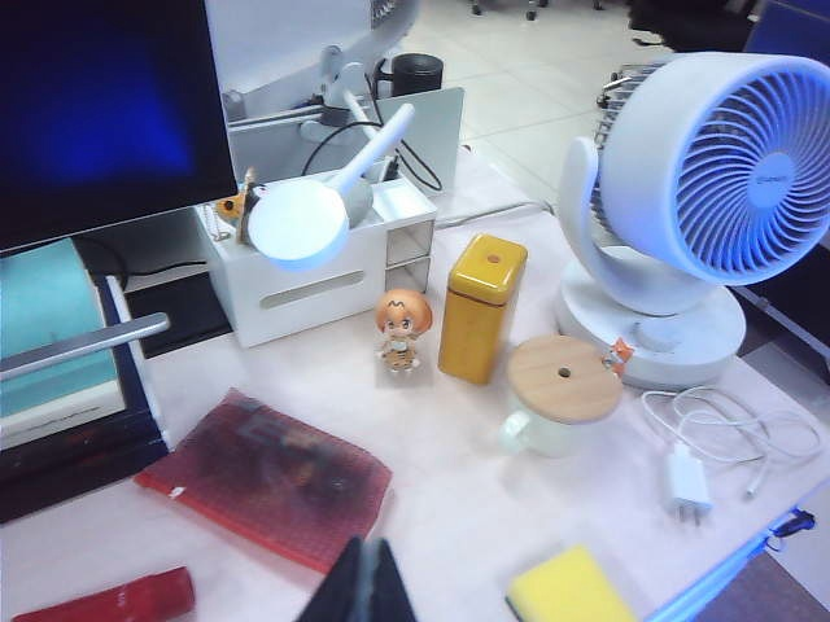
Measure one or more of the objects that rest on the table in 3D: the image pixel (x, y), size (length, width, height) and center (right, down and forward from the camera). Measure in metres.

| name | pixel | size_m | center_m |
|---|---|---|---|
| white charger with cable | [687, 495] | [0.204, 0.129, 0.025] | [0.296, 0.119, 0.586] |
| white mug | [524, 429] | [0.078, 0.026, 0.068] | [0.111, 0.119, 0.536] |
| yellow canister | [483, 284] | [0.075, 0.064, 0.136] | [0.068, 0.005, 0.609] |
| anime figurine | [402, 315] | [0.052, 0.034, 0.098] | [-0.013, 0.031, 0.601] |

